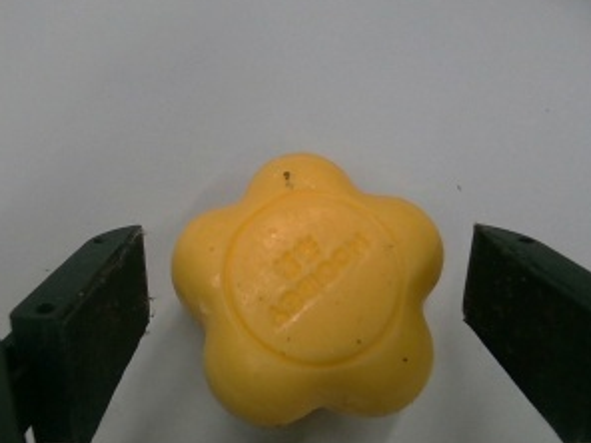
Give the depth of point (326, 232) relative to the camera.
About 9.5 cm

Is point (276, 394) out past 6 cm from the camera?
Yes

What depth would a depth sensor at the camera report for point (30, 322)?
About 6.1 cm

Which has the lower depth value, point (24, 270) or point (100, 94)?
Point (24, 270)

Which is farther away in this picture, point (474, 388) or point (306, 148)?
Point (306, 148)

